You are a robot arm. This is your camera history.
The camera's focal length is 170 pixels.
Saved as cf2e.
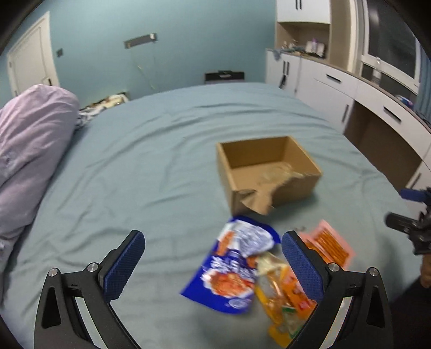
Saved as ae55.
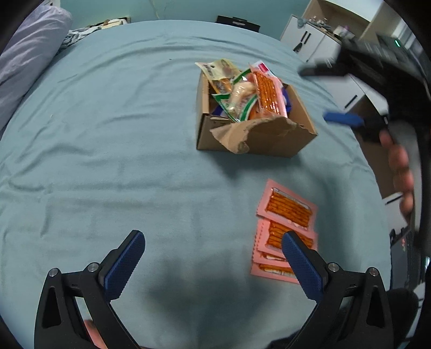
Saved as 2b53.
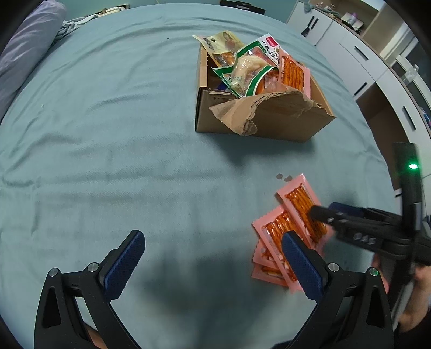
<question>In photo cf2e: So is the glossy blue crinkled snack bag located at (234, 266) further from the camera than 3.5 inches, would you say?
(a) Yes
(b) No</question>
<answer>(a) Yes</answer>
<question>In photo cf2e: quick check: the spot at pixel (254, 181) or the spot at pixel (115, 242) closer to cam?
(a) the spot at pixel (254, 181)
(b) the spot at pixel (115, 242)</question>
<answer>(b) the spot at pixel (115, 242)</answer>
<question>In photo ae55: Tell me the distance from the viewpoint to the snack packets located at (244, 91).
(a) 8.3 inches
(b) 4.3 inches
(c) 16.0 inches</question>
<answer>(a) 8.3 inches</answer>
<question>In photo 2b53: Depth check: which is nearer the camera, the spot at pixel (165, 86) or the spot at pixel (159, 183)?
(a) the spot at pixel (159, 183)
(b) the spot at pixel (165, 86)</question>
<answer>(a) the spot at pixel (159, 183)</answer>
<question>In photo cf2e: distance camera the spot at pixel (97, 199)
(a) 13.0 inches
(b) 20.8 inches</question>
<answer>(a) 13.0 inches</answer>
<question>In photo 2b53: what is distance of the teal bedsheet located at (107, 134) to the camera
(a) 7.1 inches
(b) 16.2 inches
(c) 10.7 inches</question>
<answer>(a) 7.1 inches</answer>
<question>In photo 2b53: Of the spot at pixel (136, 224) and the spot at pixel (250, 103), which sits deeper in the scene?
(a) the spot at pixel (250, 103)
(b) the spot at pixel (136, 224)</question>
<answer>(b) the spot at pixel (136, 224)</answer>
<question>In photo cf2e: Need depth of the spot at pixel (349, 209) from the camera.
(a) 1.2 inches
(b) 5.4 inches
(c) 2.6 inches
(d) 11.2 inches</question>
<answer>(d) 11.2 inches</answer>
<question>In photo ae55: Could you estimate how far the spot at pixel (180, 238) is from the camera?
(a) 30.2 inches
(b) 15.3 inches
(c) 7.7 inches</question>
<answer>(c) 7.7 inches</answer>
